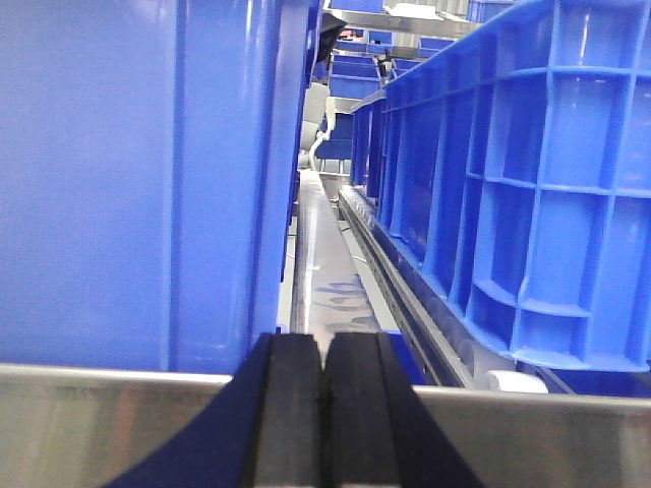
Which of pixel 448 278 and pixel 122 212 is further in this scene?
pixel 448 278

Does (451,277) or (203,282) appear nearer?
(203,282)

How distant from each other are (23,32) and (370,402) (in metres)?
0.18

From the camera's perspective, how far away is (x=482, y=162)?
268 millimetres

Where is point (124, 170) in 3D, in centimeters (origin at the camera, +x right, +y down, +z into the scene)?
(-7.2, -1.9, 19.3)

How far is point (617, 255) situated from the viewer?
229 mm

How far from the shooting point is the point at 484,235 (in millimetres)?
260

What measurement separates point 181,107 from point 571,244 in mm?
180

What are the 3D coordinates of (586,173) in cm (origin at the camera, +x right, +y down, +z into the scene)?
(12.0, -2.1, 22.1)

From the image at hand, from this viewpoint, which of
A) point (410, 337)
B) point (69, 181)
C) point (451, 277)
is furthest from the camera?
point (410, 337)

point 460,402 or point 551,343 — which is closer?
point 460,402

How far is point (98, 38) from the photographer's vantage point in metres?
0.18

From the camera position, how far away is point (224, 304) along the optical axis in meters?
0.21

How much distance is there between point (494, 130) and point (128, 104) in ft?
0.57

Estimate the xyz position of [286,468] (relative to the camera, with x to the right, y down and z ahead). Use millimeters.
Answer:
(-4, 35, 71)

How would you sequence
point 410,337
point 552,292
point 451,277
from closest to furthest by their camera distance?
point 552,292 → point 451,277 → point 410,337

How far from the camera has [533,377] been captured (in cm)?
25.2

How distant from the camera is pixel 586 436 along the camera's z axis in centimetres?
19.6

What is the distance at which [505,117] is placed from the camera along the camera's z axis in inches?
9.84

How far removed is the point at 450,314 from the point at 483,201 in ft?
0.28

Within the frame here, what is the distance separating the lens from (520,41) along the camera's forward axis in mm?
236

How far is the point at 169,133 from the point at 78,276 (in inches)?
2.66

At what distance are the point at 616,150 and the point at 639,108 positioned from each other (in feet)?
0.06
